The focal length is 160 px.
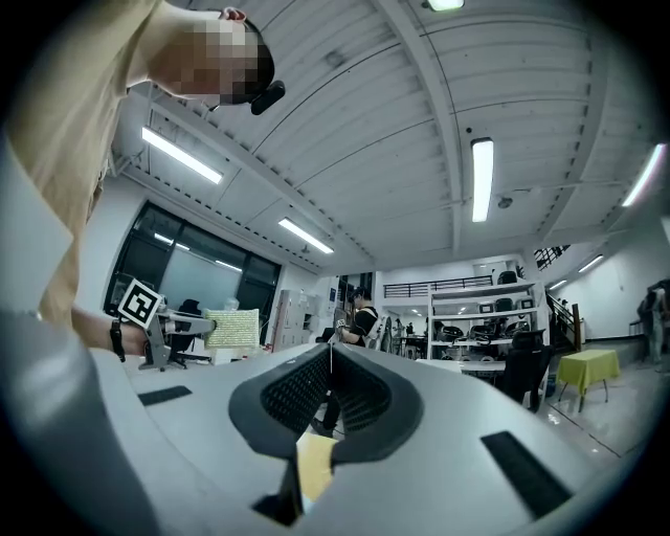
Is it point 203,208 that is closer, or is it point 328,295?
point 203,208

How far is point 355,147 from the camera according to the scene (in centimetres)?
143.7

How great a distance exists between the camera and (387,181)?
1804 millimetres

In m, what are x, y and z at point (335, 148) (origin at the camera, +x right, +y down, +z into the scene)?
(0.008, -1.263, 1.473)

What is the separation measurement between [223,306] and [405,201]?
4.141m

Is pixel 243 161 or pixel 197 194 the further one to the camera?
pixel 197 194

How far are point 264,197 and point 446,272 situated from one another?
8215mm

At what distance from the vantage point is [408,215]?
230.7 centimetres

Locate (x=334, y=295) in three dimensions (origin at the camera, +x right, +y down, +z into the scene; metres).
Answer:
(-0.012, 1.065, 5.506)

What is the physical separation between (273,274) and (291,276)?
50.4cm

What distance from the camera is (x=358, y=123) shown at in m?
1.188

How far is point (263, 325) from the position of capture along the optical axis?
3762 millimetres

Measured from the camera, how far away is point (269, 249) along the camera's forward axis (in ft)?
12.312

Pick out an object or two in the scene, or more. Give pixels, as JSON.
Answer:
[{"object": "cloth", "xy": [232, 328]}]

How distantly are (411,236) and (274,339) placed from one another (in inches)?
142.23

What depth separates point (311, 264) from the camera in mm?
4710

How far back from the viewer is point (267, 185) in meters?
1.856

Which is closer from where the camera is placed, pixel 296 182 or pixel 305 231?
pixel 296 182
